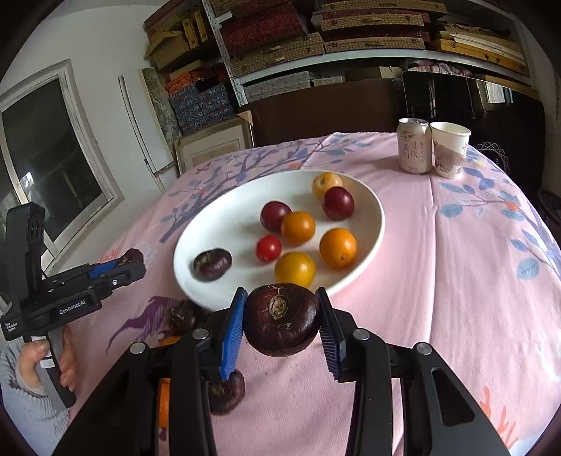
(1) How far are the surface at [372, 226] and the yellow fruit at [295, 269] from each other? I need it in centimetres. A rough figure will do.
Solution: That's roughly 10cm.
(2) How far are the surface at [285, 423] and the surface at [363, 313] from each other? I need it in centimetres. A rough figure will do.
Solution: That's roughly 11cm.
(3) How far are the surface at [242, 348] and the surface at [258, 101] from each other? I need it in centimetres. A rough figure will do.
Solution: That's roughly 127cm.
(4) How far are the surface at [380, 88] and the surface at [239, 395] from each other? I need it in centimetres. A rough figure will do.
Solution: That's roughly 121cm.
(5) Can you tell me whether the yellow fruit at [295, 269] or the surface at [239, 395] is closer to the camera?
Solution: The surface at [239, 395] is closer to the camera.
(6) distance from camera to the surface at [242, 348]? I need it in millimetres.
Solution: It's about 174mm away.
